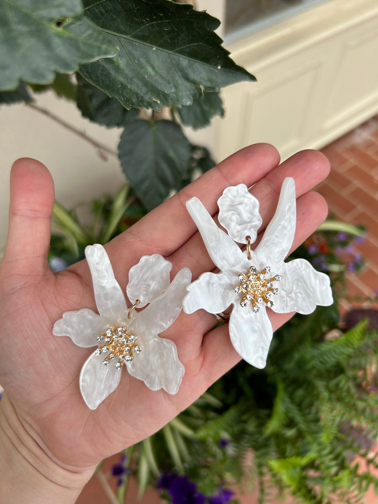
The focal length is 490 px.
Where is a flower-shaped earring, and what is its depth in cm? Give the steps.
Location: (254, 269)
Endpoints: (240, 185), (263, 366)
Apparent size = √((263 − 240)² + (366 − 185)²) = 182 px
True size ≈ 8.2 cm
Depth = focal length × true size / apparent size = 490 × 8.2 / 182 = 22.1 cm
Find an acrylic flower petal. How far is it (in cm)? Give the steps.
Location: (280, 227)
Endpoints: (270, 265), (293, 179)
Apparent size = √((293 − 270)² + (265 − 179)²) = 89 px
True size ≈ 4.0 cm
Depth = focal length × true size / apparent size = 490 × 4.0 / 89 = 22.0 cm
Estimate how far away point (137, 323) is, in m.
0.218
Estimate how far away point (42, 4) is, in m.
0.132
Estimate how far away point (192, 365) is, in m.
0.216
